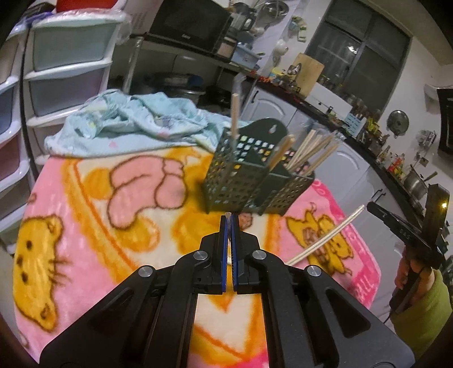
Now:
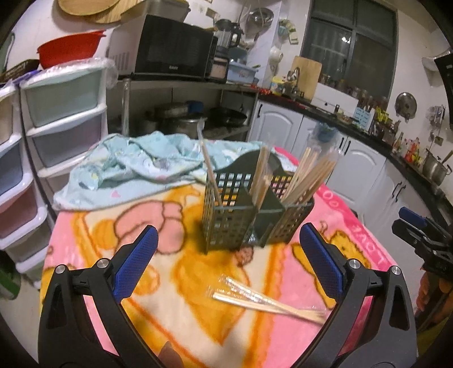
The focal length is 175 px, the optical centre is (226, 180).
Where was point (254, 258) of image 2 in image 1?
[253, 224]
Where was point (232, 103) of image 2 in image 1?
[228, 84]
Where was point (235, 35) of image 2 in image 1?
[249, 20]
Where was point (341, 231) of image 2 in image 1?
[327, 216]
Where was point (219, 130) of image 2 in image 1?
[213, 107]
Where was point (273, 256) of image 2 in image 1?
[270, 225]
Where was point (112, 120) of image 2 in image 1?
[111, 79]
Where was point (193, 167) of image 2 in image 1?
[195, 131]
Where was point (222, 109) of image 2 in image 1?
[217, 89]
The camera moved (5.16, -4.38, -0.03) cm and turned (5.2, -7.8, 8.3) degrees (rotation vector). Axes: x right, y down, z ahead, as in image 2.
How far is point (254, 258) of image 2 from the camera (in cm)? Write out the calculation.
Match in image 1: (253, 224)
Lens distortion: too large to triangulate
Depth ≈ 28.4 cm
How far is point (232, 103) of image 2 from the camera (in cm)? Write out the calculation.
Match in image 1: (228, 84)
Lens distortion: too large to triangulate
Depth ≈ 151.9 cm
